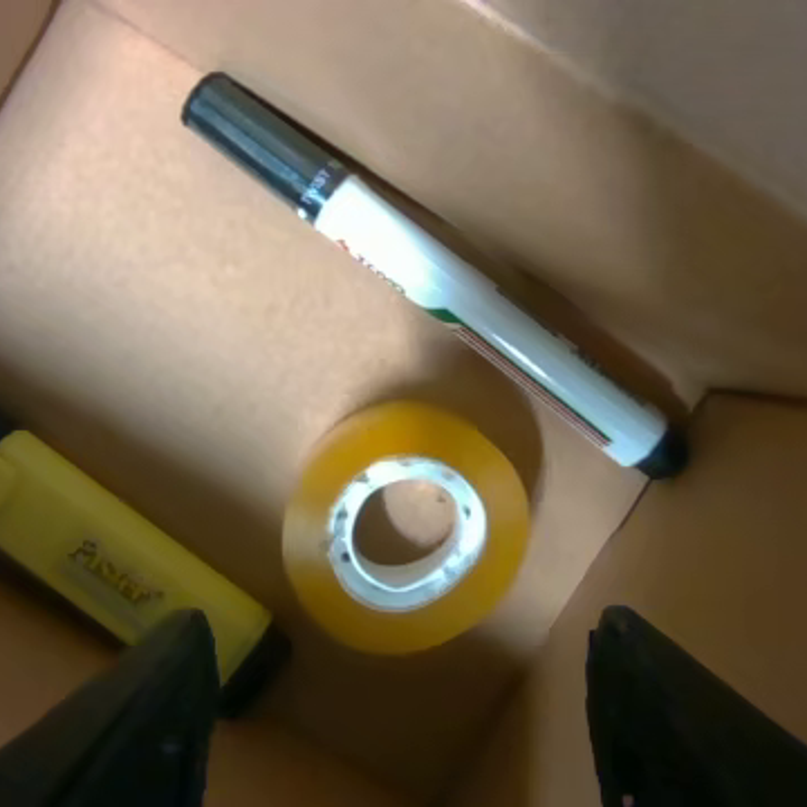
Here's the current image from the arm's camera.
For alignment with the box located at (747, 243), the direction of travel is right.
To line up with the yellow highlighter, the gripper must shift left.
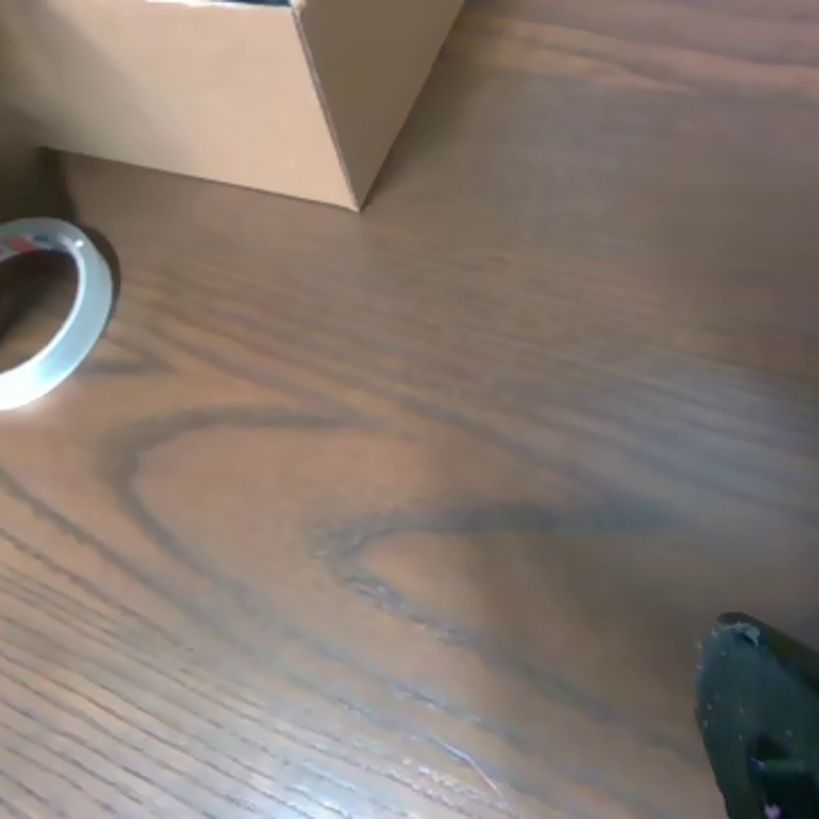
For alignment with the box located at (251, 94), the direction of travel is left.
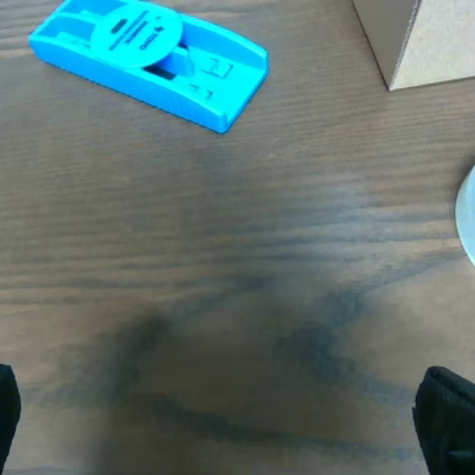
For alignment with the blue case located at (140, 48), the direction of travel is left.
